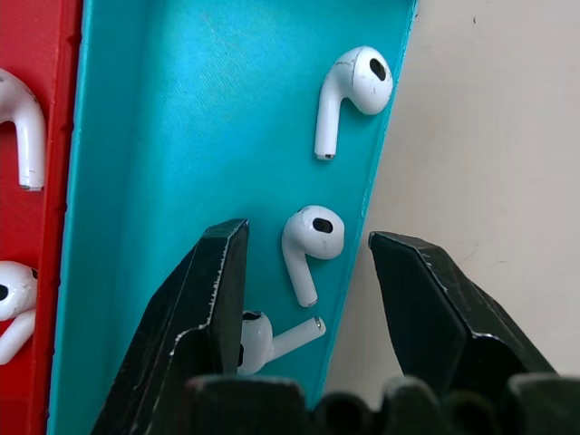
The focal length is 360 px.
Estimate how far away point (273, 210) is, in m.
0.11
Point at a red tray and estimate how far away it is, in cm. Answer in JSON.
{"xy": [39, 29], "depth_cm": 9.1}
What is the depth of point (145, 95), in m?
0.10
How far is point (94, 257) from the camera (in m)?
0.09
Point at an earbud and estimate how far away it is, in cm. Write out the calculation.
Location: (313, 233)
Edge pixels: (291, 281), (328, 209)
Span in the image = √((328 − 291)² + (281 − 209)²) = 81 px
Physical span ≈ 2.4 cm
Distance from the camera = focal length × physical span ÷ span in the image = 360 × 2.4 ÷ 81 = 10.7 cm
